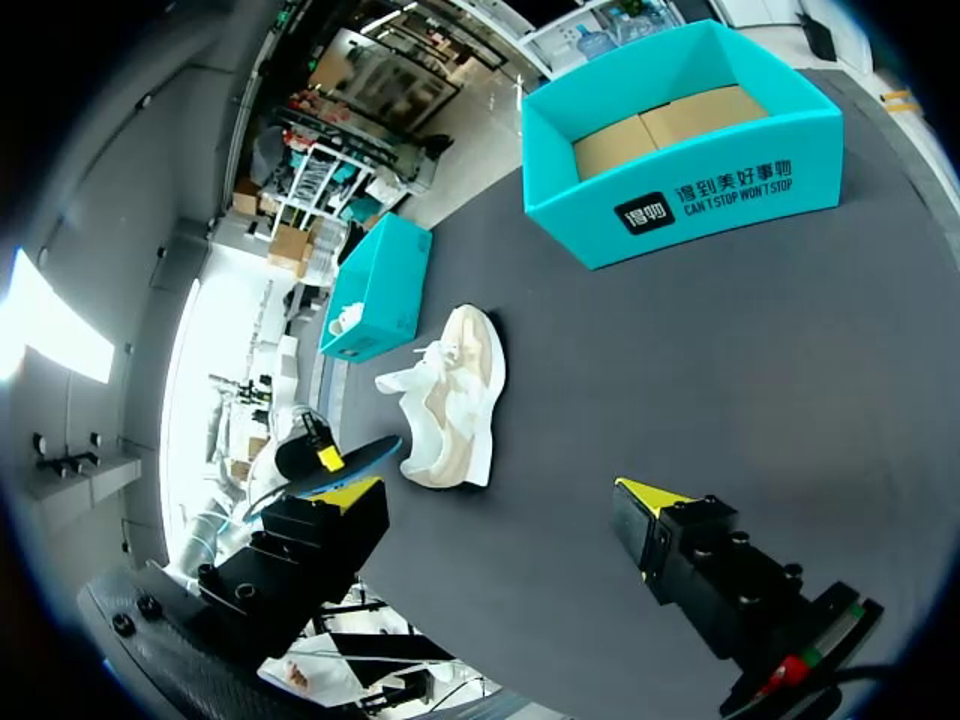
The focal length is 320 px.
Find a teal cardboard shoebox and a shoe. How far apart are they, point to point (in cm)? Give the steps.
Teal cardboard shoebox: pixel (635, 131), depth: about 37.1 cm
Shoe: pixel (452, 389), depth: about 42.3 cm
Offset in the image plane: about 50.4 cm
Depth offset = 42.3 - 37.1 = 5.2 cm
Total distance = sqrt(offset in the image plane^2 + depth offset^2) = sqrt(50.4^2 + 5.2^2) = 50.7 cm
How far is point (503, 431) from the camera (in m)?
0.451
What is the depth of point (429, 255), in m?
0.742
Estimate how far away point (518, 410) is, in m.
0.439
